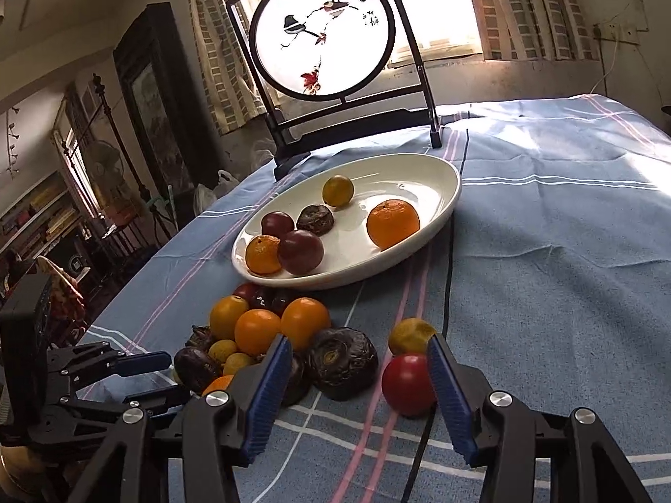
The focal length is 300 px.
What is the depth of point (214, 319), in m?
0.227
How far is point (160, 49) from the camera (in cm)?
108.3
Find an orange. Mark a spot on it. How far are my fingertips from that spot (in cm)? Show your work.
Where the fingertips would meet: pixel (363, 347), depth ≈ 12.9 cm
Orange: pixel (393, 220), depth ≈ 24.4 cm
Ahead = object depth - fingertip depth = 24.4 - 12.9 = 11.5 cm
Right of the fingertips ≈ 2.5 cm
Down from the fingertips ≈ -7.2 cm
Straight-line distance = √(ahead² + right² + down²) = √(11.5² + 2.5² + (-7.2)²) = 13.8 cm
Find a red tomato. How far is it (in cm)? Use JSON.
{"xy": [406, 387], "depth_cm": 13.8}
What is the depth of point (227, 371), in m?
0.191
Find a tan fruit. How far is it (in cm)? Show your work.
Location: (412, 336)
Edge pixels: (389, 337), (432, 335)
Span in the image = √((432 - 389)² + (337 - 335)²) = 43 px
Physical span ≈ 2.5 cm
Distance from the camera = focal length × physical span / span in the image = 300 × 2.5 / 43 = 17.4 cm
